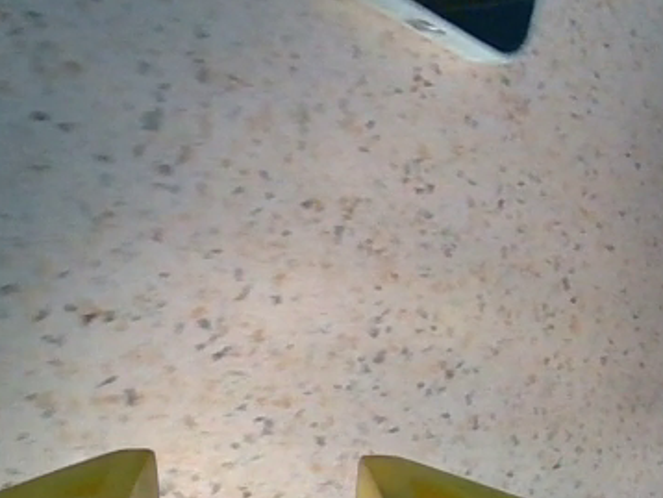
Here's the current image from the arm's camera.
> Is it pixel (162,49) or pixel (521,380) that's closer to the camera?
pixel (162,49)
> Let me know the depth of pixel (358,160).
17.3 cm
> what is distance of pixel (649,454) to the camera
29.4 cm
